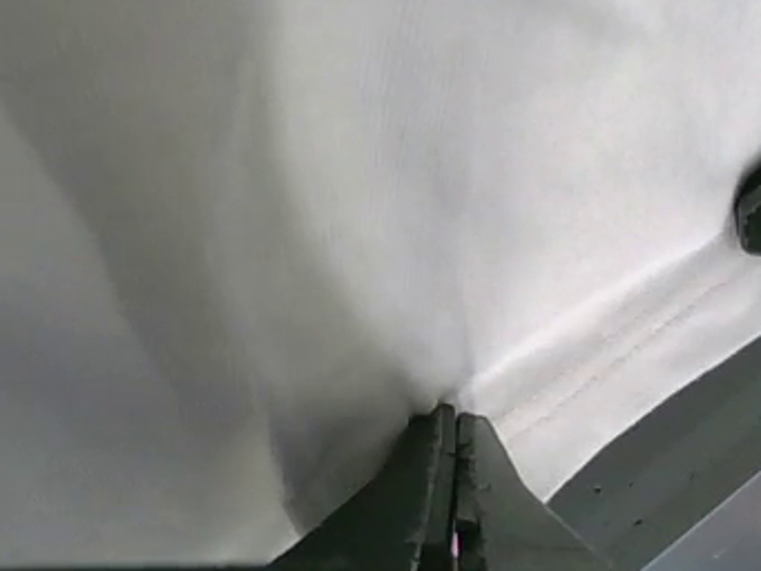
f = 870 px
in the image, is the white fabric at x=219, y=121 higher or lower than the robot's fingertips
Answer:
Higher
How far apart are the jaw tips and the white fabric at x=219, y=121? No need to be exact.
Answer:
Approximately 8 cm
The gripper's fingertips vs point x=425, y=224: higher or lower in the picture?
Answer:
Lower
